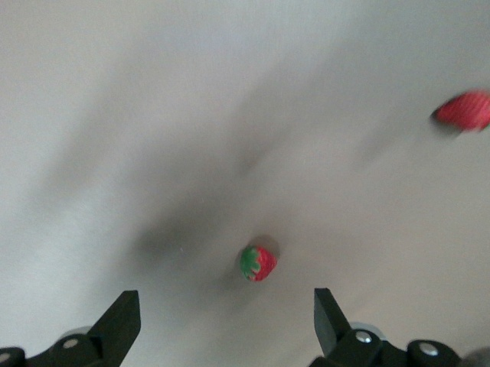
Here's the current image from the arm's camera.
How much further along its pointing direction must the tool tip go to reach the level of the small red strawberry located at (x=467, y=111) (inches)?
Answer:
2.7in from the fingertips.
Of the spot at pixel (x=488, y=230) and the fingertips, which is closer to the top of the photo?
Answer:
The spot at pixel (x=488, y=230) is nearer the top of the photo than the fingertips.
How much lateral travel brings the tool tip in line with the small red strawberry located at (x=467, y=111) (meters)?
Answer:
Maybe 0.177m to the right.
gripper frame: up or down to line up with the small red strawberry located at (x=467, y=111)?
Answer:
Move the gripper up.
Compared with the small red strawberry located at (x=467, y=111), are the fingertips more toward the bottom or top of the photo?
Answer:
The fingertips are nearer the bottom of the photo than the small red strawberry located at (x=467, y=111).
